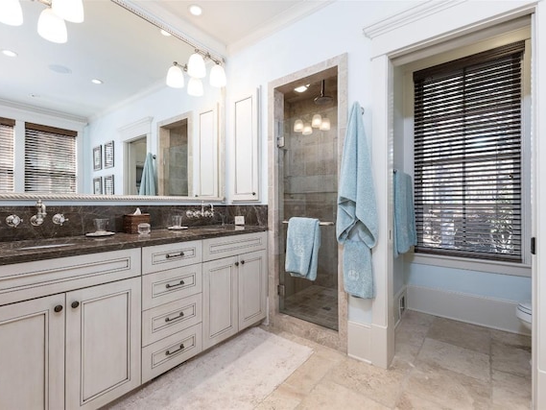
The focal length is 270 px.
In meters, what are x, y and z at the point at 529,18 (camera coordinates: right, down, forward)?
(1.37, -1.00, 1.49)

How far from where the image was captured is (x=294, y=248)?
2293 mm

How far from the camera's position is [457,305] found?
2.66 metres

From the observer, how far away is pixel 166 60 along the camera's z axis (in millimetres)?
2249

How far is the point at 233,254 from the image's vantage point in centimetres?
210

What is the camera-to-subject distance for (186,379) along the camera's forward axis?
65.6 inches

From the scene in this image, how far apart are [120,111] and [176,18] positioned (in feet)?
3.20

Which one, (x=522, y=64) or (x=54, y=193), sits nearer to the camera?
(x=54, y=193)

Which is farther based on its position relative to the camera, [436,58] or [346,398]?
[436,58]

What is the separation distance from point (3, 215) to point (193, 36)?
6.56 feet

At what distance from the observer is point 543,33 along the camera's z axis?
139 centimetres

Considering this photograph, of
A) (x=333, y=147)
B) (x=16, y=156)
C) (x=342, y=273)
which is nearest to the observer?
(x=16, y=156)

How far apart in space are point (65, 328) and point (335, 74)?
7.77 feet

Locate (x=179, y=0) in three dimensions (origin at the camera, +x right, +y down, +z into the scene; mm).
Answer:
(-732, -1602, 2071)

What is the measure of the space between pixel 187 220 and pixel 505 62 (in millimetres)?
3180

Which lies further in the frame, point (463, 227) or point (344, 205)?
point (463, 227)

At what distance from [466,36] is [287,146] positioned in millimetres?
1436

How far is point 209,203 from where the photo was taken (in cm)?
260

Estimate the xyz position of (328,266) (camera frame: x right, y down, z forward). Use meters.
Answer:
(0.47, 0.53, 2.30)

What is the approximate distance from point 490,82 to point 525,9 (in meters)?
1.30

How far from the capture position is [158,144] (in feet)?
7.29

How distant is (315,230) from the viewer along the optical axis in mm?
2227

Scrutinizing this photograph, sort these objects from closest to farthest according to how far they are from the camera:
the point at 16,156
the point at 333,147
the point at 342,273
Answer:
1. the point at 16,156
2. the point at 342,273
3. the point at 333,147
